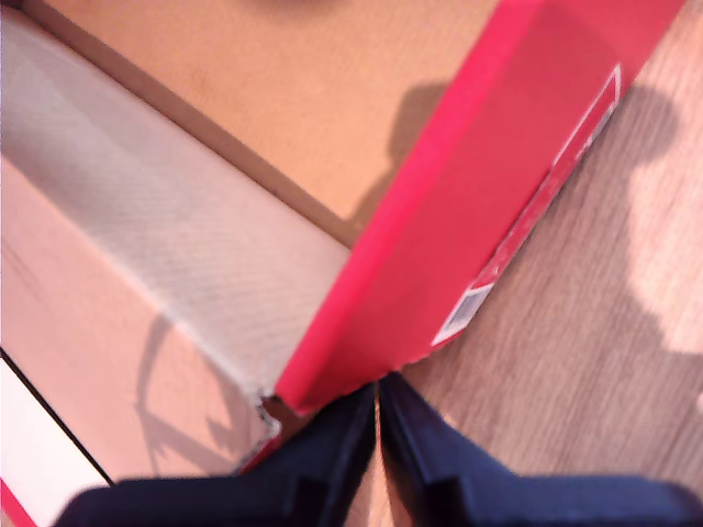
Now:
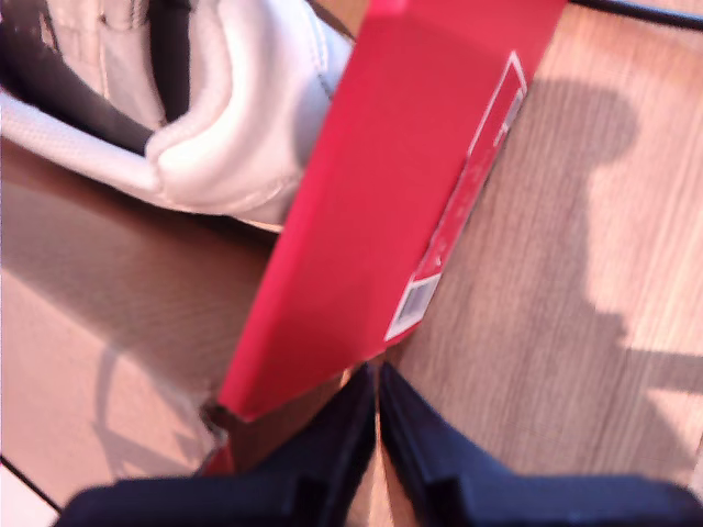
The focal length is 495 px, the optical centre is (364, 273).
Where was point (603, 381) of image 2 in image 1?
[682, 390]
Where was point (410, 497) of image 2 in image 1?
on the gripper
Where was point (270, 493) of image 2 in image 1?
on the gripper
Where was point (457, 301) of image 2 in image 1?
[532, 292]
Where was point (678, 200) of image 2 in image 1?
out of view
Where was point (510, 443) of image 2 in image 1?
[572, 442]
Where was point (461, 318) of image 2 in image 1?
[535, 310]
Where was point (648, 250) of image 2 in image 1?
out of view
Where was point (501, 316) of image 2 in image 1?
[578, 312]
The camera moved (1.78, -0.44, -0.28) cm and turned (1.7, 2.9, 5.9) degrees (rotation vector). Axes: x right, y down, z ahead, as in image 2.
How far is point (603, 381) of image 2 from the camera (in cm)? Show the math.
In image 1: (682, 390)
Lens distortion: small
With the camera's turn undone = (682, 390) rotated by (-1.7, -2.9, -5.9) degrees = (660, 370)
Shift in x = 660 - 603 = 57 px
Pixels from centre = 660 - 364 = 296 px
Depth = (focal length · move right - pixels from centre · move ahead) / shift = (495 · 1.78 - 296 · (-0.28)) / 57 = (881.1 - (-82.88)) / 57 = 963.98 / 57 = 16.9 cm
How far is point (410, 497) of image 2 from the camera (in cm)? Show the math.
In image 1: it moves with the camera, so can't triangulate
Estimated depth ≈ 8.7 cm
